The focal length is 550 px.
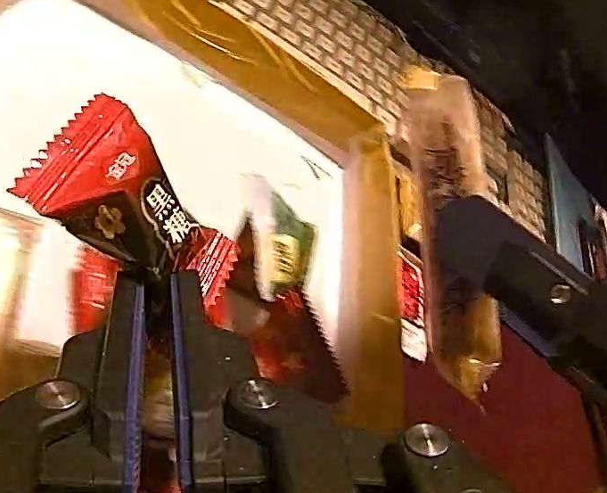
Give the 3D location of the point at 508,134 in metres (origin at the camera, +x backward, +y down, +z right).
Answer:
(-0.510, -0.099, 0.207)

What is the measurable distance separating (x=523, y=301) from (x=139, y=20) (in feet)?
0.872

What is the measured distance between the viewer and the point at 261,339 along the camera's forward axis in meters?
0.197

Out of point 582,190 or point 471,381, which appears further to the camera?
point 582,190

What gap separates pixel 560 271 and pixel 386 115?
28.3 cm

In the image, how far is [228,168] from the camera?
0.930 ft

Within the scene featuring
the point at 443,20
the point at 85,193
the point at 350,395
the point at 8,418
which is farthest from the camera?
the point at 443,20

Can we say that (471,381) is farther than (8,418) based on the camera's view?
Yes

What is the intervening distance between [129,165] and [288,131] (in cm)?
24.7

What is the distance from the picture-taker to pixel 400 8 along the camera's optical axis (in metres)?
0.453

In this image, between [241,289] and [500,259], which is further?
[241,289]

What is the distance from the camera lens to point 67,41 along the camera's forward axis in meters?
0.255

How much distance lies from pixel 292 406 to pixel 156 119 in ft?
0.725

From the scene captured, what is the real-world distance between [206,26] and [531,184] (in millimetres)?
352

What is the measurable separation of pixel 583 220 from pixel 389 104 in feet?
0.965

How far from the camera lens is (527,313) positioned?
0.128 metres

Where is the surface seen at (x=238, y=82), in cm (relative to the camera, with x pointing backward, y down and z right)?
(-32.2, -9.9, -3.8)

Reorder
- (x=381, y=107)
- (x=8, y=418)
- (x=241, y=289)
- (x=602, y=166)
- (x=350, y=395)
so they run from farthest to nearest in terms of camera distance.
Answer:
(x=602, y=166) → (x=381, y=107) → (x=350, y=395) → (x=241, y=289) → (x=8, y=418)

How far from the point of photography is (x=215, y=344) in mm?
94

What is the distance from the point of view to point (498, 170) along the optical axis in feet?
1.537

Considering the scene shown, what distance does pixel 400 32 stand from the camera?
1.517 ft

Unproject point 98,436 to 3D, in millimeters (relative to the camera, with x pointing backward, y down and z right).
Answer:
(-69, 27, -26)

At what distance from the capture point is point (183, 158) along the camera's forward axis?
0.265m
